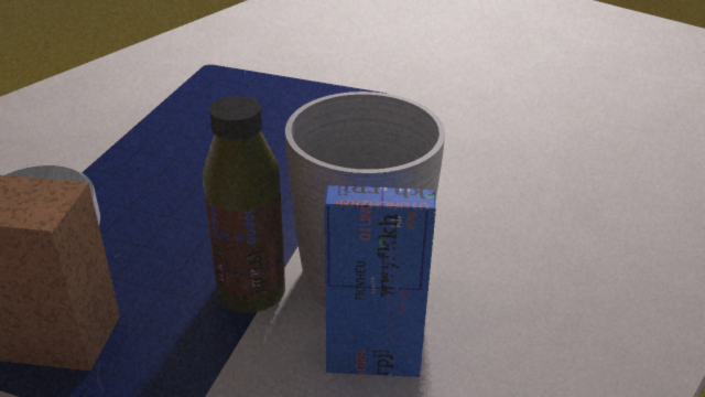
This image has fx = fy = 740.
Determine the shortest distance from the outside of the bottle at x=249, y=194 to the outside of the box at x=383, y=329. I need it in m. 0.056 m
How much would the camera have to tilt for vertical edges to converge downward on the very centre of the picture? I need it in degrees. 54 deg
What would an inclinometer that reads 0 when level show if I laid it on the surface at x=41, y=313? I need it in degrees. 90 deg
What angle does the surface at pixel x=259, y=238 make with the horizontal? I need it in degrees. 90 deg
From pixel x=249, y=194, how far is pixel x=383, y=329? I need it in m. 0.112 m
